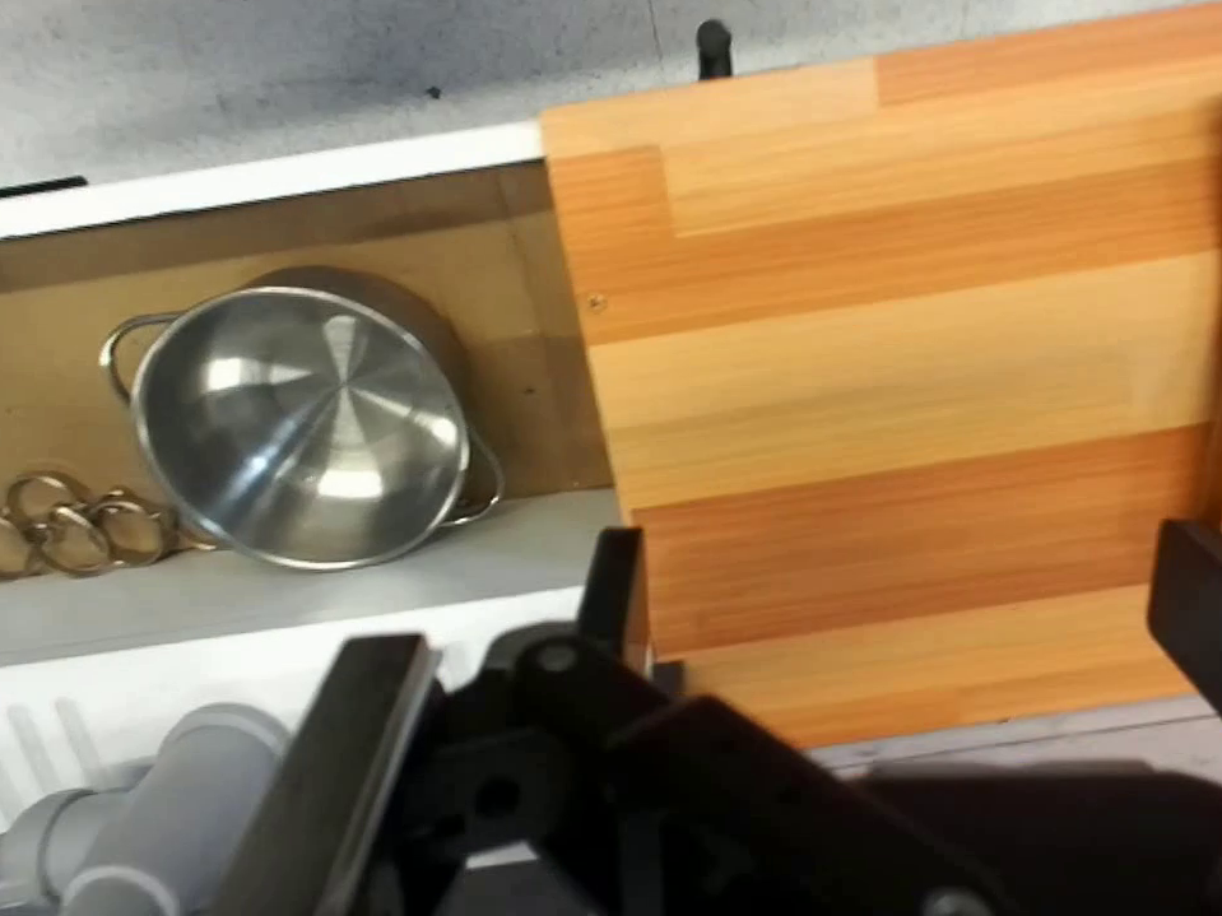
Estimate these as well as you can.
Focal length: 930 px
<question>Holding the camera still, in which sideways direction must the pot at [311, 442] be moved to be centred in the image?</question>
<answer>Right.</answer>
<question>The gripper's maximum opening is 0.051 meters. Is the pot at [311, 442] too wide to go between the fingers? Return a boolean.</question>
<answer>True</answer>
